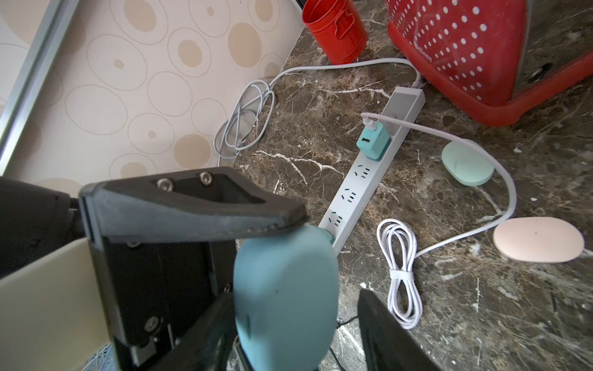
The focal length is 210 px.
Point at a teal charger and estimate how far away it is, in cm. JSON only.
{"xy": [374, 141], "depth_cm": 28.8}
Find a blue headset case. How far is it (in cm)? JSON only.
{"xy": [286, 295], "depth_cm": 7.5}
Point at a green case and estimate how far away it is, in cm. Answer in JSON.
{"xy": [466, 164], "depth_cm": 25.6}
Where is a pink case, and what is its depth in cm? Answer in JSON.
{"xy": [539, 239], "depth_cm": 20.2}
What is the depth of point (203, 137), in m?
0.641
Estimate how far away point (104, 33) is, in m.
0.438
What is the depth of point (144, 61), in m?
0.493
